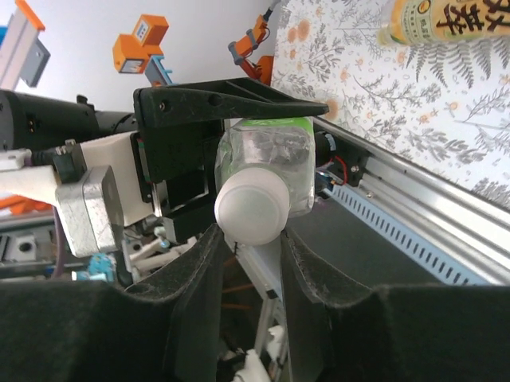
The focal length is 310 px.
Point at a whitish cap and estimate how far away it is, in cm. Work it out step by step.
Position in the image: (251, 208)
Edges: (243, 243), (262, 167)
Span in pixels = √((262 - 243)² + (243 - 167)²) = 78 px
Physical span ≈ 3.5 cm
Distance from the camera = focal length × physical span / span in pixels = 310 × 3.5 / 78 = 13.9 cm
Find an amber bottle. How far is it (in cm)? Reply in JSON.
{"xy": [446, 19], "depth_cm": 32.6}
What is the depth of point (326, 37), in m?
0.575
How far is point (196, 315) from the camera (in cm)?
6.7
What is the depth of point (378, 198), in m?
0.516
